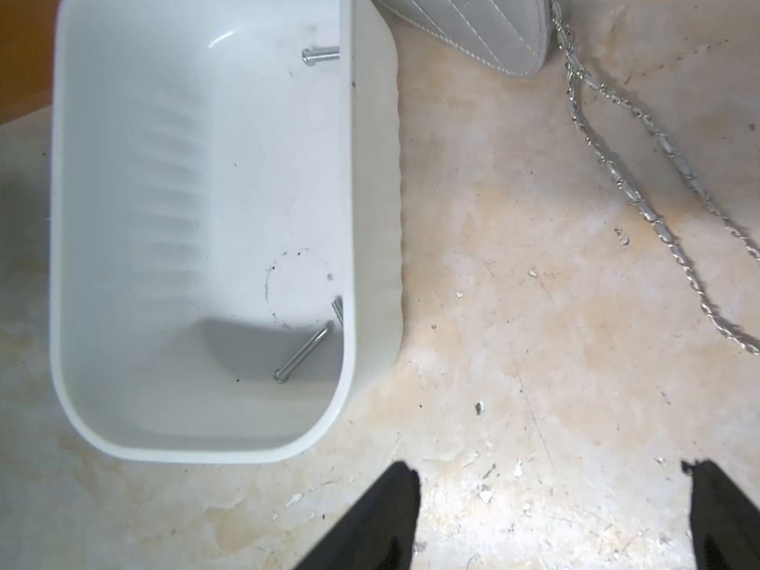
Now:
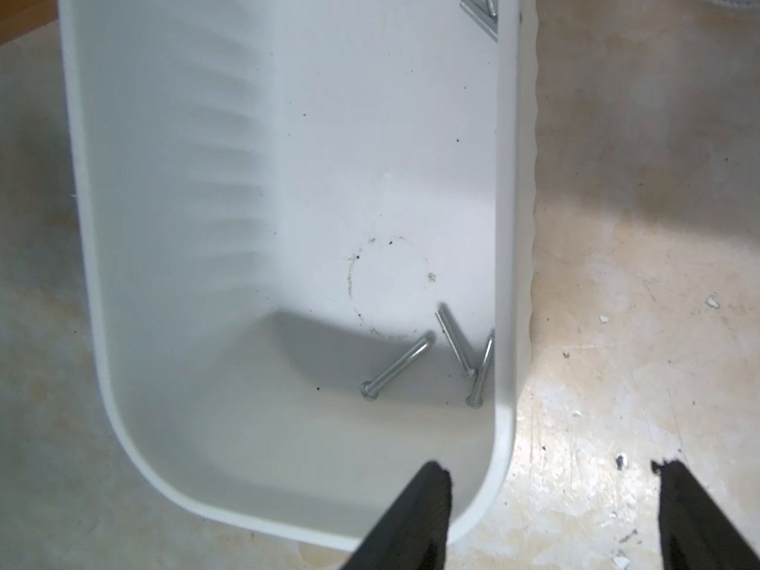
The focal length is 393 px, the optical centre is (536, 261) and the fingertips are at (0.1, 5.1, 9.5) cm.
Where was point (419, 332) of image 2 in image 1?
[321, 321]
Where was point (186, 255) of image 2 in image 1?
[131, 268]
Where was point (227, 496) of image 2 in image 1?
[148, 442]
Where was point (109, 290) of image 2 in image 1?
[66, 288]
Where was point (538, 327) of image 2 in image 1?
[411, 307]
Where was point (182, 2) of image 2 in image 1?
[143, 88]
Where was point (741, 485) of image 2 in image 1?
[567, 411]
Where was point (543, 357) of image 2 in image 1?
[416, 330]
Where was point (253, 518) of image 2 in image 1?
[167, 451]
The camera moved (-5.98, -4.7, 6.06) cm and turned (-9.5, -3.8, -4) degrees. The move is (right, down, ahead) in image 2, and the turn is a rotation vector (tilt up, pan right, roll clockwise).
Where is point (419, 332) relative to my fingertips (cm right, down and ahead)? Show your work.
Same point in image 1: (321, 321)
Lens distortion: small
Without the rotation = (321, 321) rotated by (9.5, 3.8, 4) degrees = (354, 241)
Shift in y = 241 - 332 = -91 px
Pixels from centre = 241 - 261 = -20 px
Depth = (focal length * move down - pixels from centre * move ahead) / shift = (393 * (-4.7) - (-20) * 6.06) / (-91) = (-1847.1 - (-121.2)) / (-91) = -1725.9 / (-91) = 19.0 cm
Right of the camera ≈ -5.7 cm
Down from the camera ≈ 3.2 cm
From the fingertips = (right, down, depth) - fingertips = (-5.7, 3.2, 19.0) - (0.1, 5.1, 9.5) = (-5.8, -1.9, 9.5) cm
Between the fingers? no
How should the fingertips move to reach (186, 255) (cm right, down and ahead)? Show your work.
Same point in image 1: (131, 268)
Lens distortion: small
Without the rotation = (131, 268) rotated by (9.5, 3.8, 4) degrees = (178, 178)
Shift in y = 178 - 255 = -77 px
Pixels from centre = 178 - 261 = -83 px
Depth = (focal length * move down - pixels from centre * move ahead) / shift = (393 * (-4.7) - (-83) * 6.06) / (-77) = (-1847.1 - (-502.98)) / (-77) = -1344.12 / (-77) = 17.5 cm
Right of the camera = (x - centre x) * depth / focal length = (186 - 536) * 17.5 / 393 = -15.6 cm
Down from the camera = (y - centre y) * depth / focal length = (255 - 261) * 17.5 / 393 = -0.3 cm
From the fingertips = (right, down, depth) - fingertips = (-15.6, -0.3, 17.5) - (0.1, 5.1, 9.5) = (-15.7, -5.4, 8.0) cm
Between the fingers? no
